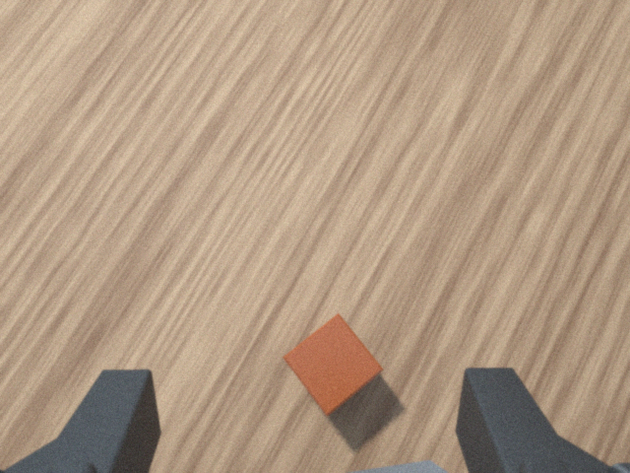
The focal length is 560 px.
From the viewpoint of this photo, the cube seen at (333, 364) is 16.7 centimetres away.
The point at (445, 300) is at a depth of 19.2 centimetres.
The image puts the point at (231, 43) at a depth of 22.5 centimetres.
